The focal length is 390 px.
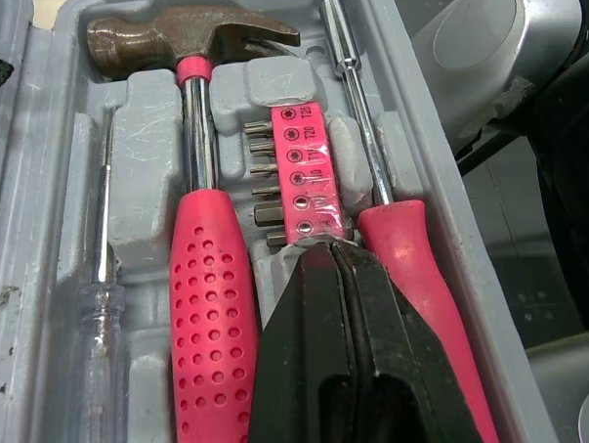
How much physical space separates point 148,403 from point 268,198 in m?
0.062

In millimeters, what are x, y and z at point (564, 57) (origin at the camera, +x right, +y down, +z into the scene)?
(153, -93, 213)

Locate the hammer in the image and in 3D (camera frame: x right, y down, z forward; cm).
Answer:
(197,178), at (-2.7, -1.2, 11.0)

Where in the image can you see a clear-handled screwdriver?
[102, 323]

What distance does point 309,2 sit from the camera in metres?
0.144

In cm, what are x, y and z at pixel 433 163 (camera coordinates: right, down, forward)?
(3.9, -1.6, 10.6)

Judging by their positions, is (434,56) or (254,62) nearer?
(254,62)

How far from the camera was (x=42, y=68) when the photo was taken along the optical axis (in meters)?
0.118

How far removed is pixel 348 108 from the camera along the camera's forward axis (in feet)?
0.403

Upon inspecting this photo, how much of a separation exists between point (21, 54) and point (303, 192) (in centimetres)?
9.8

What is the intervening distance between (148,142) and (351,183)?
6.0 centimetres

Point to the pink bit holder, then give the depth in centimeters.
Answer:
[298, 167], 10.6 centimeters

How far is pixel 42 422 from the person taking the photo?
0.276 feet

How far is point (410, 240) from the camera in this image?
95 mm

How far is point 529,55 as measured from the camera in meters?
0.211

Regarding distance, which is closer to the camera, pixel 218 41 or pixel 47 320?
pixel 47 320

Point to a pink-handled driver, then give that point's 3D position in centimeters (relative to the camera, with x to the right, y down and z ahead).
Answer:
(415,266), at (2.9, 1.1, 9.1)

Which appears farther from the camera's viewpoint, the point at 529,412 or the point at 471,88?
the point at 471,88

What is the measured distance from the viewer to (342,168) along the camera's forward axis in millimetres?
108

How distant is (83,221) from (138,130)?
0.030 meters

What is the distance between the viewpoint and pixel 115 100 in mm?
122
